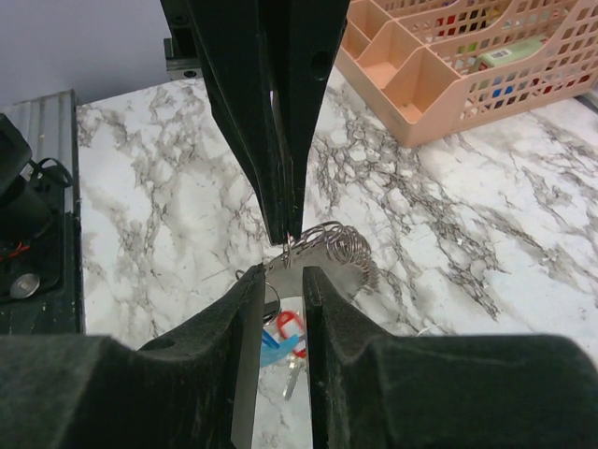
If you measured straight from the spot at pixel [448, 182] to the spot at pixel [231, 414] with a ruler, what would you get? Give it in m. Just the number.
0.435
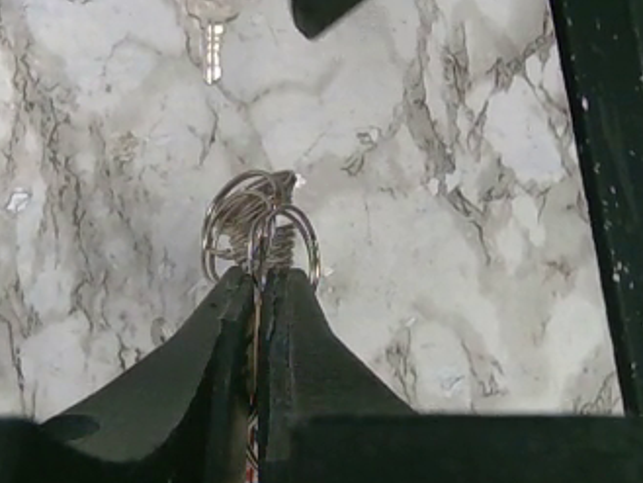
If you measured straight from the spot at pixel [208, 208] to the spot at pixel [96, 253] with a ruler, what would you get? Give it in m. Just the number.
0.052
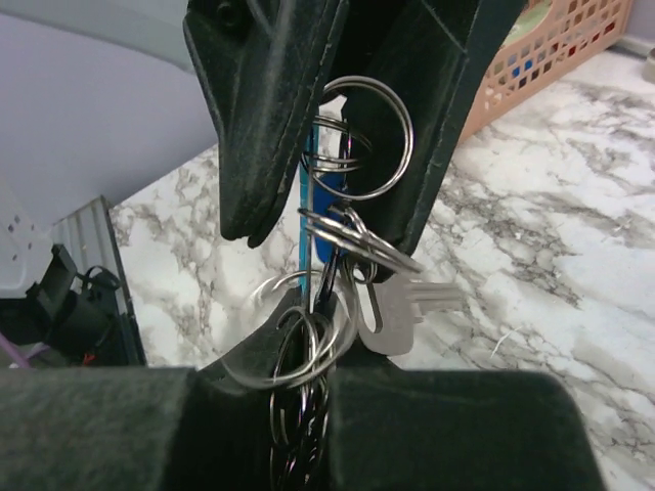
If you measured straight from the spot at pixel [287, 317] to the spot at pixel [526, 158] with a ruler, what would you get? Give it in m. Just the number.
0.443
